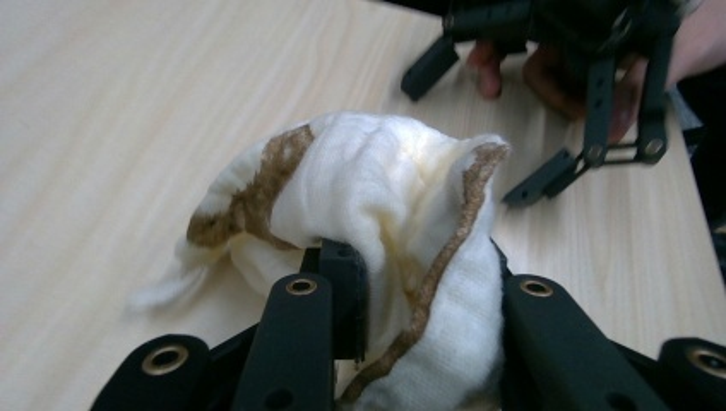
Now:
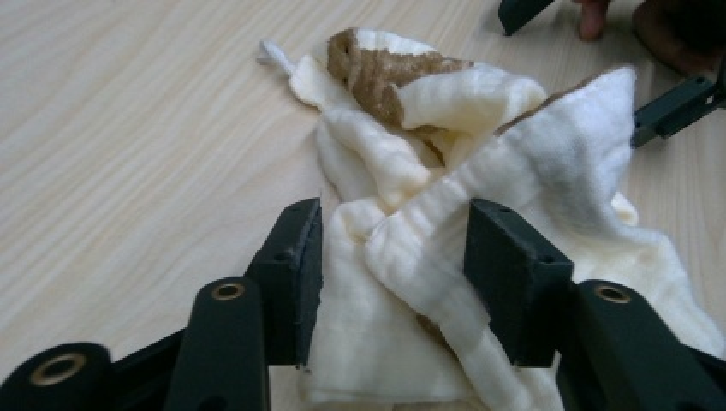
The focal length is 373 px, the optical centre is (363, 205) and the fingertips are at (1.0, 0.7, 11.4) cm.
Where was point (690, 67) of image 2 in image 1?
[574, 113]
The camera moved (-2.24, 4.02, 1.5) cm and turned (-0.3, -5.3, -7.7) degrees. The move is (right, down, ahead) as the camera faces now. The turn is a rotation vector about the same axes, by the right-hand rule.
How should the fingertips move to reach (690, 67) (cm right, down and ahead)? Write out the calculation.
Same point in image 1: (574, 113)
Lens distortion: small
Without the rotation = (574, 113) rotated by (0.3, 5.3, 7.7) degrees = (634, 139)
Parallax in y = 139 − 67 = 72 px
Pixels from centre = 139 − 205 = -66 px
Depth = (focal length × move down − pixels from centre × move ahead) / parallax = (373 × 4.02 − (-66) × 1.5) / 72 = (1499.46 − (-99)) / 72 = 1598.46 / 72 = 22.2 cm
Right of the camera ≈ 19.7 cm
Down from the camera ≈ -8.3 cm
From the fingertips = (right, down, depth) − fingertips = (19.7, -8.3, 22.2) − (1.0, 0.7, 11.4) = (18.7, -9.0, 10.8) cm
If I closed now, would that point be between the fingertips? no
